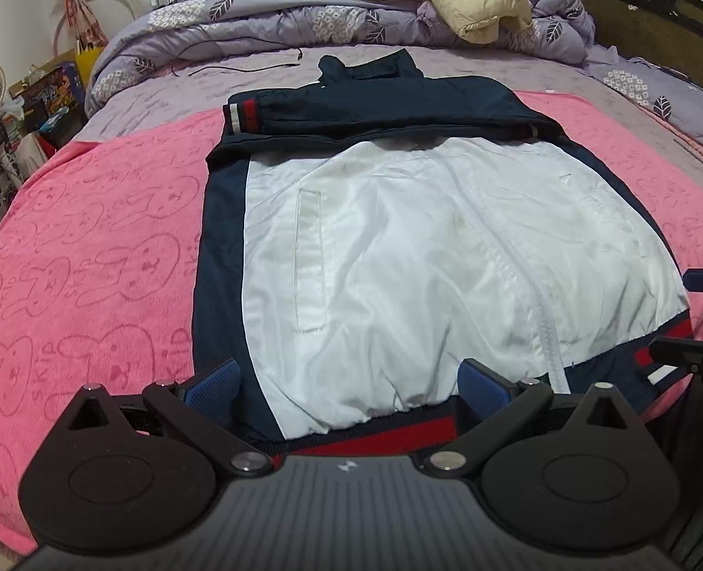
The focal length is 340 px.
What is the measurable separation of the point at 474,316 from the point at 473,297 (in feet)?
0.042

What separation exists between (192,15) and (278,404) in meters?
1.075

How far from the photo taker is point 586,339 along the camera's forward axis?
171 millimetres

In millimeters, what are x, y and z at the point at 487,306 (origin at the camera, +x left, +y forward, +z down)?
(-78, 184, 12)

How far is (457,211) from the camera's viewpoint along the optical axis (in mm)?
244

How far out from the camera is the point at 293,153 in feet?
1.085

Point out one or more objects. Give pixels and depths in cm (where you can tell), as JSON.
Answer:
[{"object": "white jacket", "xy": [394, 269], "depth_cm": 19.1}, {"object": "pink towel", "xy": [99, 259], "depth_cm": 25.1}, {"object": "black cable", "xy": [244, 70]}]

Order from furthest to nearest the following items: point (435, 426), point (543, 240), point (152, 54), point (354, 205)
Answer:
point (152, 54), point (354, 205), point (543, 240), point (435, 426)

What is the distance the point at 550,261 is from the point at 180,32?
1.082 meters

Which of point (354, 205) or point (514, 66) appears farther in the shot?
point (514, 66)

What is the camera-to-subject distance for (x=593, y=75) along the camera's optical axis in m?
0.741

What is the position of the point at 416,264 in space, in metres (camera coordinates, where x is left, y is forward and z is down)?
(-0.037, 0.191, -0.012)

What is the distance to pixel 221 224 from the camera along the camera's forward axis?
25.4cm

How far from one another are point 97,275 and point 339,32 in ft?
2.968

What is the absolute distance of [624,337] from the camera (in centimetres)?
17.5

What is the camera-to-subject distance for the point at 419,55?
72.7 cm

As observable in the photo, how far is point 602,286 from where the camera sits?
0.183m

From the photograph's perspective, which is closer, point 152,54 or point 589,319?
point 589,319
